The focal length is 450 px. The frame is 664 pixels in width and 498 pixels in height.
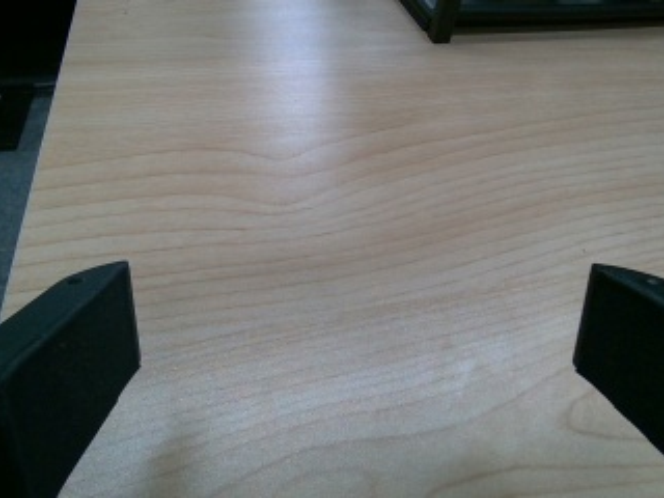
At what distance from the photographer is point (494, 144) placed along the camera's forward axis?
194 millimetres

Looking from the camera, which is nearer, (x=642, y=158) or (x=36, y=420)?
(x=36, y=420)

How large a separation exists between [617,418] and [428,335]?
5.2cm

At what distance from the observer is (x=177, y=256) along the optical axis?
0.465ft

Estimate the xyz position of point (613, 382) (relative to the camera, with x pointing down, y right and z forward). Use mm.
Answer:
(24, 50, 82)

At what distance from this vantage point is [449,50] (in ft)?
0.808

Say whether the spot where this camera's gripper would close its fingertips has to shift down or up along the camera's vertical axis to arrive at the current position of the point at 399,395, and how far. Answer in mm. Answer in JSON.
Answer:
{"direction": "down", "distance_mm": 32}

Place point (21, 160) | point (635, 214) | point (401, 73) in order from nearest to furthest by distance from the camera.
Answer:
point (635, 214), point (401, 73), point (21, 160)

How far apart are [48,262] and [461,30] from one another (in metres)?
0.245

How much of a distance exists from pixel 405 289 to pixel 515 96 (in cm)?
13.5

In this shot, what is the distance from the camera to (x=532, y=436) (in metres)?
0.115

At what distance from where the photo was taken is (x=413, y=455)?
11.0 cm

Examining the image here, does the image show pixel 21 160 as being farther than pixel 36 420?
Yes

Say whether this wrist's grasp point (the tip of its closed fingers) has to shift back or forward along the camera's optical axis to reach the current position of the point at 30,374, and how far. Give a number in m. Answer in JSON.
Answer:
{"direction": "back", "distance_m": 0.054}

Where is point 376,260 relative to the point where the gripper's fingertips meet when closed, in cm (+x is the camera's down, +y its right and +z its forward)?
(-0.3, 0.9, 3.5)

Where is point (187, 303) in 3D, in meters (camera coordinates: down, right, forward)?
(0.016, -0.043, 0.131)

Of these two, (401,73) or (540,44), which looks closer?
(401,73)

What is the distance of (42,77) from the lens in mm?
1161

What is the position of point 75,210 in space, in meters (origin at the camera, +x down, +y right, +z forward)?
(-0.013, -0.088, 0.150)

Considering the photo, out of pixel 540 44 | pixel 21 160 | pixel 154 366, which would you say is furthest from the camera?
pixel 21 160

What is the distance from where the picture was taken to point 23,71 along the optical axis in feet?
3.829

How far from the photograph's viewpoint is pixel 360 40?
246 millimetres

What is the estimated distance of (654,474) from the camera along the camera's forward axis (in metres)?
0.112

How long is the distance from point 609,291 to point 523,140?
0.433 ft

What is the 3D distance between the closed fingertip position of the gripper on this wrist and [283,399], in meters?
0.037

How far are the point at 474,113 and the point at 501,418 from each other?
0.141m

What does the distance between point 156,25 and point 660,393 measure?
267mm
